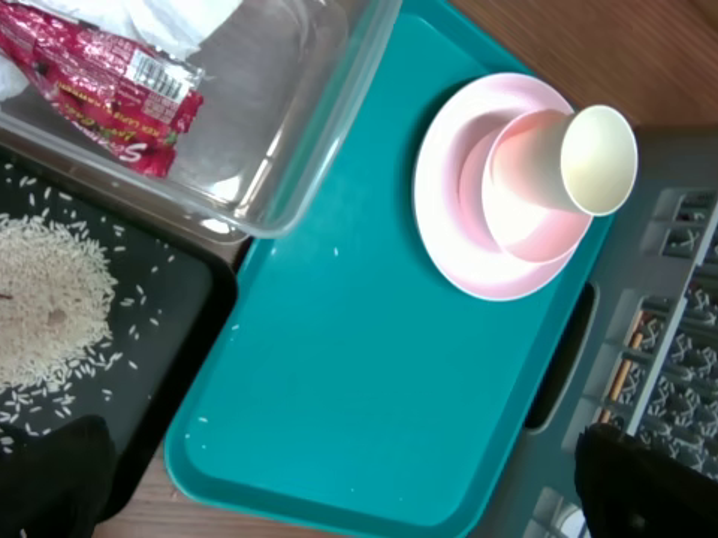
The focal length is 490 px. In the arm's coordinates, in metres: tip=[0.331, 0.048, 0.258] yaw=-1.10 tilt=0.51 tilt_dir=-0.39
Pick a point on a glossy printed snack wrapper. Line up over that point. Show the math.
Glossy printed snack wrapper: at (114, 87)
Spot straight below the gripper: (196, 271)
Offset right in the picture ≈ -0.046 m
Offset up in the picture ≈ 0.111 m
Picture right, in the arm's axes = (cos(yaw), sin(yaw)) = (cos(-1.10), sin(-1.10)) = (0.454, -0.891)
Picture up, in the arm's axes = (-sin(yaw), cos(yaw)) = (0.891, 0.454)
Move = offset right × picture right + offset up × picture up = -0.046 × (0.454, -0.891) + 0.111 × (0.891, 0.454) = (0.078, 0.091) m
Target = tip + move = (0.331, 0.048) + (0.078, 0.091) = (0.409, 0.139) m
Length of the move = √(0.078² + 0.091²) = 0.120 m
Already lined up (within 0.02 m)? 0.120 ≥ 0.02, so no
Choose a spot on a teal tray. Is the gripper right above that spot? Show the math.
Teal tray: at (343, 432)
Spot straight below the gripper: (196, 271)
Offset right in the picture ≈ 0.112 m
Offset up in the picture ≈ -0.139 m
Picture right, in the arm's axes = (cos(yaw), sin(yaw)) = (cos(-1.10), sin(-1.10)) = (0.454, -0.891)
Picture up, in the arm's axes = (-sin(yaw), cos(yaw)) = (0.891, 0.454)
Move = offset right × picture right + offset up × picture up = 0.112 × (0.454, -0.891) + (-0.139) × (0.891, 0.454) = (-0.073, -0.163) m
Target = tip + move = (0.331, 0.048) + (-0.073, -0.163) = (0.258, -0.115) m
Length of the move = √((-0.073)² + (-0.163)²) = 0.179 m
Lined up (within 0.02 m)? 0.179 ≥ 0.02, so no
